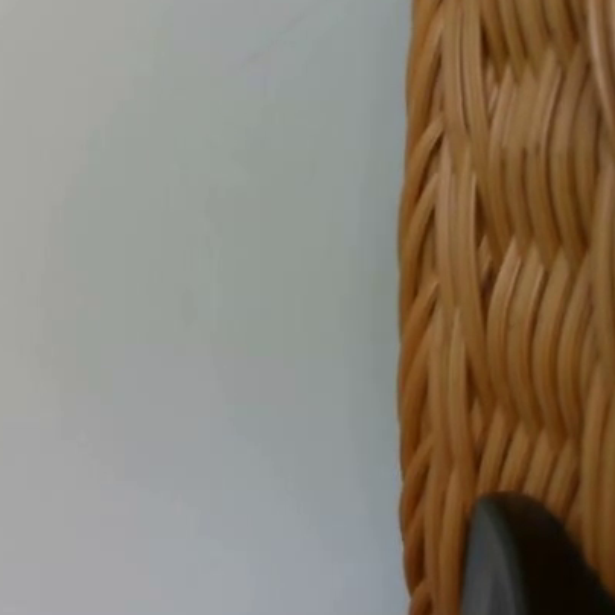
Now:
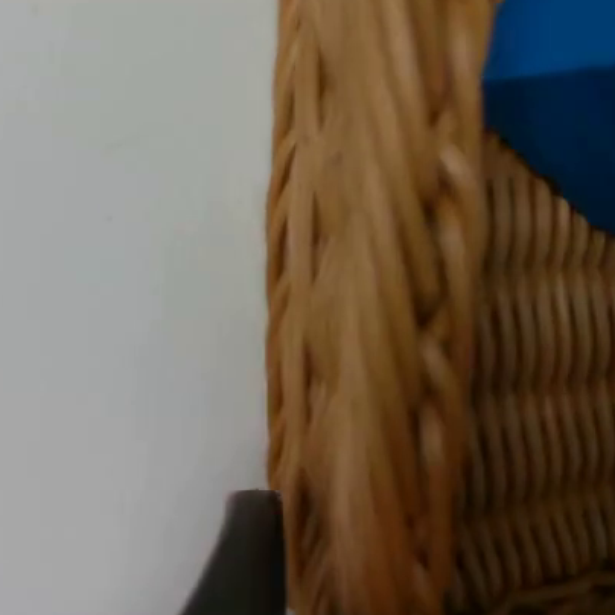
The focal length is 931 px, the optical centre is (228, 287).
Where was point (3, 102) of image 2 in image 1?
out of view
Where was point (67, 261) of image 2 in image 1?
out of view
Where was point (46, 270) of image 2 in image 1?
out of view
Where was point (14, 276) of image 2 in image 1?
out of view
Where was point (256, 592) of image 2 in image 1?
on the gripper
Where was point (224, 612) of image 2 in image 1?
on the gripper
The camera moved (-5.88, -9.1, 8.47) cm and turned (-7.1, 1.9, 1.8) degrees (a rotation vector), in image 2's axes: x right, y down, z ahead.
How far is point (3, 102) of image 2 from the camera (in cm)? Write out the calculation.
In image 1: out of view, so can't triangulate
Estimated depth ≈ 16.2 cm
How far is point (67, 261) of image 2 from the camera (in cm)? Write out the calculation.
In image 1: out of view, so can't triangulate
Estimated depth ≈ 17.0 cm
